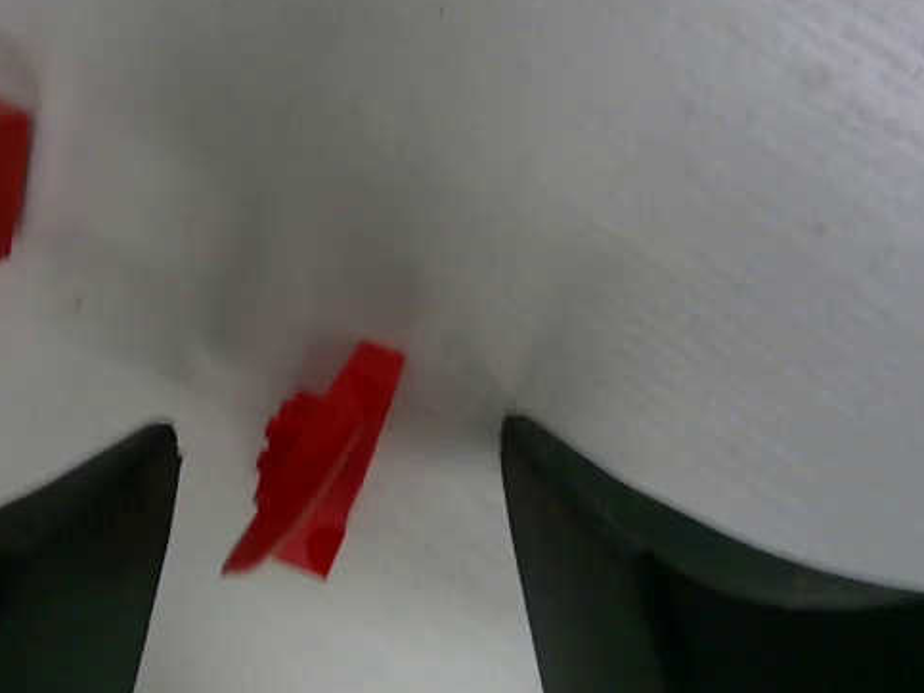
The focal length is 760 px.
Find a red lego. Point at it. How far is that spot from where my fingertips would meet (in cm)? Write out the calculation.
Where the fingertips would meet: at (341, 433), depth ≈ 14.9 cm
Red lego: at (320, 485), depth ≈ 13.1 cm
Ahead = object depth − fingertip depth = 13.1 − 14.9 = -1.8 cm
Right of the fingertips ≈ -0.3 cm
Down from the fingertips ≈ 0.7 cm
Total distance = √(ahead² + right² + down²) = √((-1.8)² + (-0.3)² + 0.7²) = 2.0 cm
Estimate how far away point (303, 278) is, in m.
0.15
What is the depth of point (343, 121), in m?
0.14
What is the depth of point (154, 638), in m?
0.20
